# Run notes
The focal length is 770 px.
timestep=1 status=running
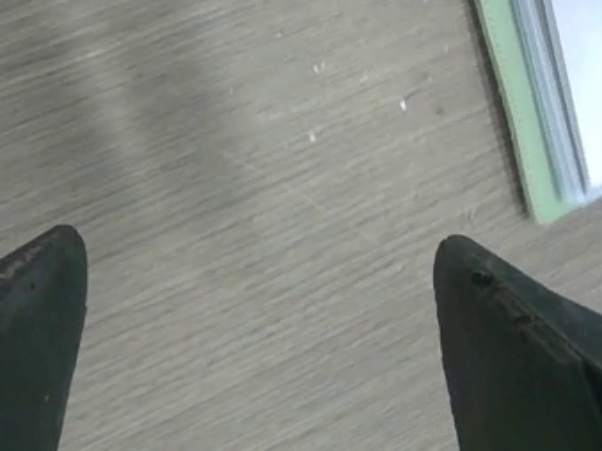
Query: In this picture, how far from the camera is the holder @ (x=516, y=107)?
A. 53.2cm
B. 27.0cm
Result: B
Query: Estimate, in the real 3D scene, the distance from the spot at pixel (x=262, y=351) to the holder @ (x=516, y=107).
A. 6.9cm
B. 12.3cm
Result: B
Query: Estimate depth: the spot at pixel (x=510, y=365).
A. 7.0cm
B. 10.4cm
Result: B
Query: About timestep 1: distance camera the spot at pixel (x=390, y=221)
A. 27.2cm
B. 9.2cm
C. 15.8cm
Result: A
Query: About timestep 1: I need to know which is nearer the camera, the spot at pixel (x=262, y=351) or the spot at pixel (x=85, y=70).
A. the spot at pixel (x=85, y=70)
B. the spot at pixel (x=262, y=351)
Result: A
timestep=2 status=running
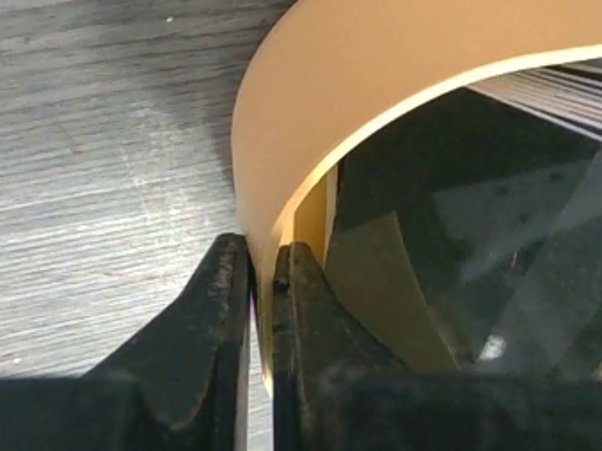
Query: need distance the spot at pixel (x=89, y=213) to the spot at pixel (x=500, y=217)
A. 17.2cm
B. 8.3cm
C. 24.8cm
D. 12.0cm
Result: B
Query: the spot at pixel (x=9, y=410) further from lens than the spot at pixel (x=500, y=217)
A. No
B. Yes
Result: A
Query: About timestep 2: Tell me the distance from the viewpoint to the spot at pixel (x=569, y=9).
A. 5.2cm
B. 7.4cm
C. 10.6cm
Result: C
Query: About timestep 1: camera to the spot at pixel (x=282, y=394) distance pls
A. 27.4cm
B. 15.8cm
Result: A
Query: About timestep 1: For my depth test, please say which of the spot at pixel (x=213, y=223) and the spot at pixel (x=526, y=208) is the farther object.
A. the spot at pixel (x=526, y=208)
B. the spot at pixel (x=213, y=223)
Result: A
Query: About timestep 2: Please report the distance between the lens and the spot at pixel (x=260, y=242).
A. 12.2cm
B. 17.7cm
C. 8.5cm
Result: A
